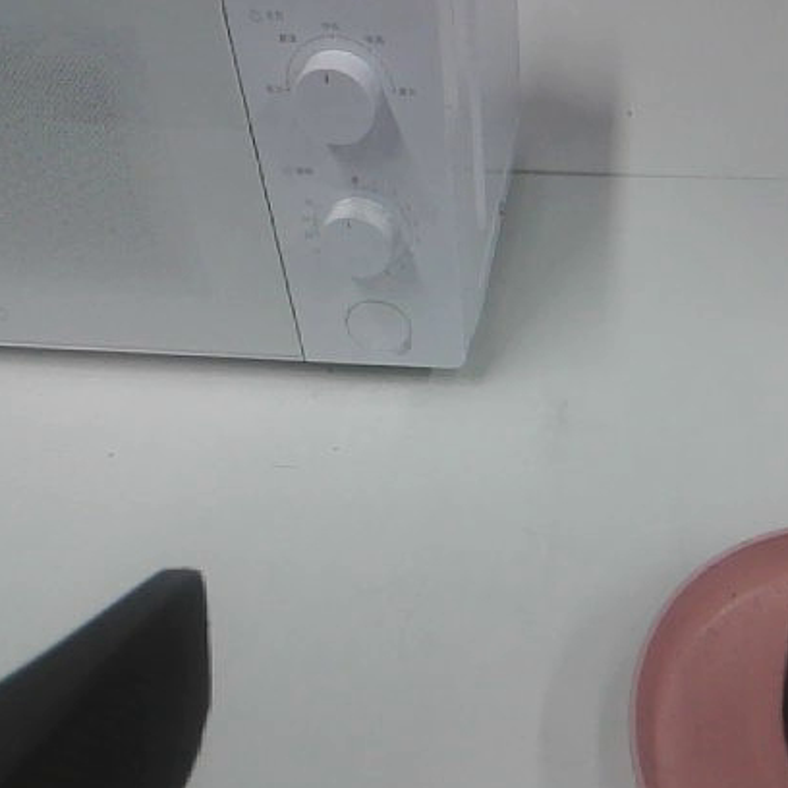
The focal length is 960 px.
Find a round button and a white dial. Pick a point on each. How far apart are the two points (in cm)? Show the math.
Round button: pixel (337, 84), depth ≈ 41.1 cm
White dial: pixel (362, 242), depth ≈ 46.3 cm
Difference across the image ≈ 5.9 cm
Depth difference = 46.3 - 41.1 = 5.2 cm
Distance = √(difference across the image² + depth difference²) = √(5.9² + 5.2²) = 7.9 cm
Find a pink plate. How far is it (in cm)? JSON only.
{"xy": [719, 785], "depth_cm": 36.6}
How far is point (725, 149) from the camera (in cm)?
70.0
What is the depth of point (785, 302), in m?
0.58
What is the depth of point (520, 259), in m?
0.63
